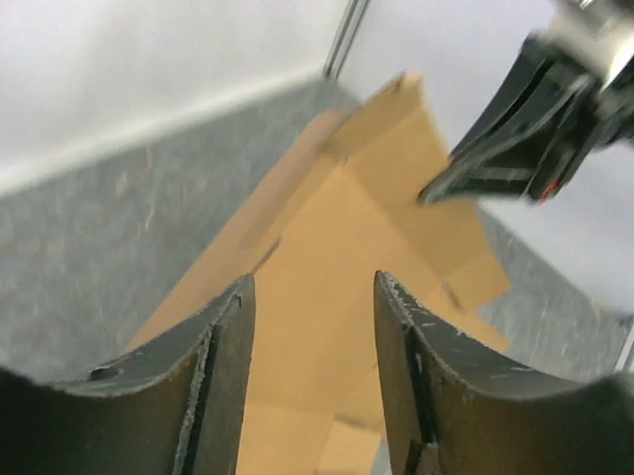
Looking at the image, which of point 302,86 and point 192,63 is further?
point 302,86

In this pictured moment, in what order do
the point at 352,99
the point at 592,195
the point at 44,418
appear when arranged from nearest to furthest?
the point at 44,418 → the point at 592,195 → the point at 352,99

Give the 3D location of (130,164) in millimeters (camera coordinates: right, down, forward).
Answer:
(-257, -100, 640)

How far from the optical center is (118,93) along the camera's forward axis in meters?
0.617

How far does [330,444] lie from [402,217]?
0.810ft

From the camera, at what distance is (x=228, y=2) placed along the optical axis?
2.113ft

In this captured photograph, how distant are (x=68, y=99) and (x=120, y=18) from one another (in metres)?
0.119

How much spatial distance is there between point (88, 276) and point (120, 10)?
12.26 inches

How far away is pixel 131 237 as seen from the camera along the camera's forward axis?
1.889 feet

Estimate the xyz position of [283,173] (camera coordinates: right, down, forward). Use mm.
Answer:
(-22, -42, 301)

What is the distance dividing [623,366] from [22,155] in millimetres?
899

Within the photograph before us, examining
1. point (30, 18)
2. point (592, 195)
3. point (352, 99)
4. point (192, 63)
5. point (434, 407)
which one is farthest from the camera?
point (352, 99)

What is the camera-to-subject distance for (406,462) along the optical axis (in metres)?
0.095

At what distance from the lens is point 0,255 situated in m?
0.512

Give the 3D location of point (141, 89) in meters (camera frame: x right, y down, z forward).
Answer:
(-0.244, -0.205, 0.641)

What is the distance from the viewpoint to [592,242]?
2.537 ft

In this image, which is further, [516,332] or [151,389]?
[516,332]

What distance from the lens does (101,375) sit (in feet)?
0.240

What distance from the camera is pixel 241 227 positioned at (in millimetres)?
287

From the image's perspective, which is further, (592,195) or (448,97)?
(448,97)

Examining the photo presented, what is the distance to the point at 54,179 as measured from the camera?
0.589m

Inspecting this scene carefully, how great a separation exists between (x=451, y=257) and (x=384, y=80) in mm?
576

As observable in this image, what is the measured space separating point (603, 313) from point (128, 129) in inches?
31.68
